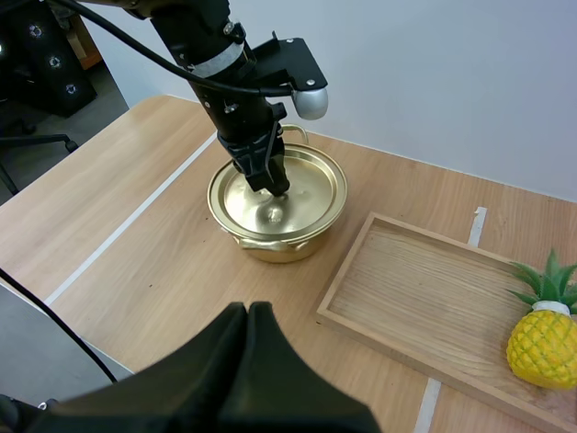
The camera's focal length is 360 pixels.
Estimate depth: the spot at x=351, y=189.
In camera coordinates, the spot at x=351, y=189 has a depth of 527 mm.
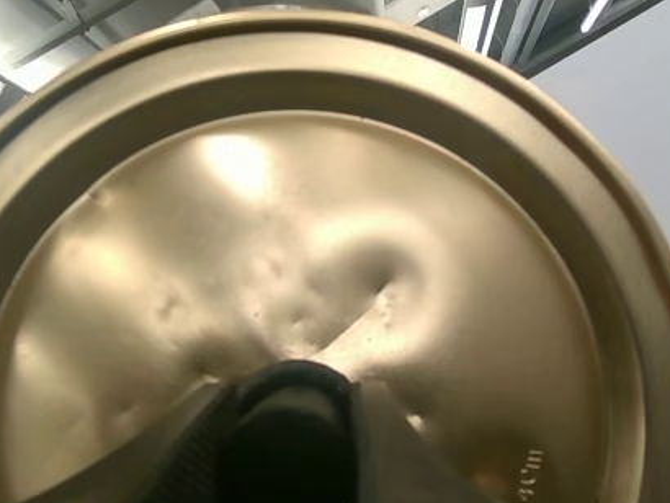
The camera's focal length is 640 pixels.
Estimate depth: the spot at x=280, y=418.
In camera coordinates, the spot at x=280, y=418 has a depth of 111 mm.
